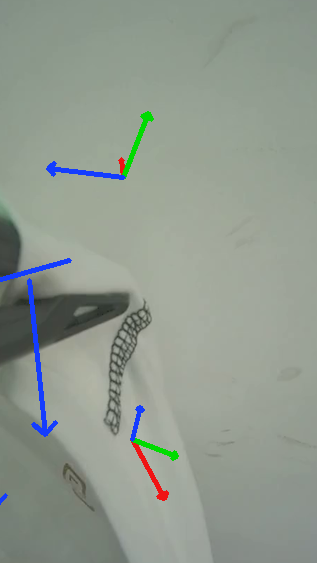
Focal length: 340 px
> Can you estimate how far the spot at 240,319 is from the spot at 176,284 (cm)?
5.4 centimeters.
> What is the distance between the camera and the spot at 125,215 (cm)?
25.6 centimeters.
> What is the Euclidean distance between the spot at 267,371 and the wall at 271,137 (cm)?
16.3 centimeters.
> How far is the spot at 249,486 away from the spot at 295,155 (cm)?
27.9 centimeters.
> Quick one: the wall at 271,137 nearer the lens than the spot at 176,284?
Yes.
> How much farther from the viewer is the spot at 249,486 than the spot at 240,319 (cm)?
5.0 centimeters.
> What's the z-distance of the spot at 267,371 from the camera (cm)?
26.2 centimeters.
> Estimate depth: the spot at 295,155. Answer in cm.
21.0 centimeters.
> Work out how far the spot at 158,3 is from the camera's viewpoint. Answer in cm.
20.6 centimeters.
